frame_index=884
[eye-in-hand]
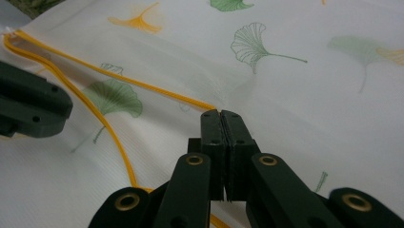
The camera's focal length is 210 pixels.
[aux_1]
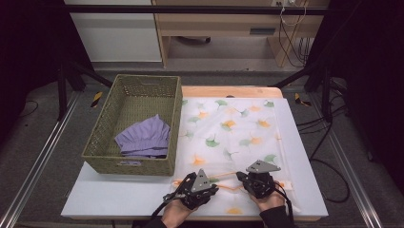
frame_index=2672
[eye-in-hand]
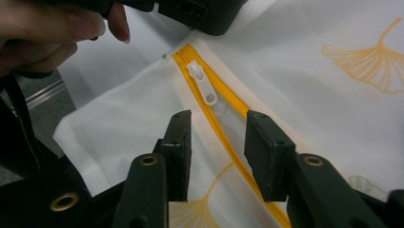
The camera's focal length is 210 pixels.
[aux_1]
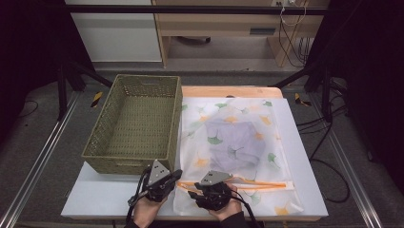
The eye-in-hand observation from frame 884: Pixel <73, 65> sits 170 mm from the camera.
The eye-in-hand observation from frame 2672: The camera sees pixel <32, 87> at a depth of 1167 mm.
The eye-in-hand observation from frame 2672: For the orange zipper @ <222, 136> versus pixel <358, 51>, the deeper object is pixel <358, 51>.
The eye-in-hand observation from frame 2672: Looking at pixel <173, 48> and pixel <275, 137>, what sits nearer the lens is pixel <275, 137>.
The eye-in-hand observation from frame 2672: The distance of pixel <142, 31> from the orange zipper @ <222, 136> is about 149 mm.
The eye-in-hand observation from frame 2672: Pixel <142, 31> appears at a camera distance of 214 mm.
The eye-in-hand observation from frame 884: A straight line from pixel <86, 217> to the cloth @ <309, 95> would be 158 mm long.
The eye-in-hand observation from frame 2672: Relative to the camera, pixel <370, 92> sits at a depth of 136 mm.
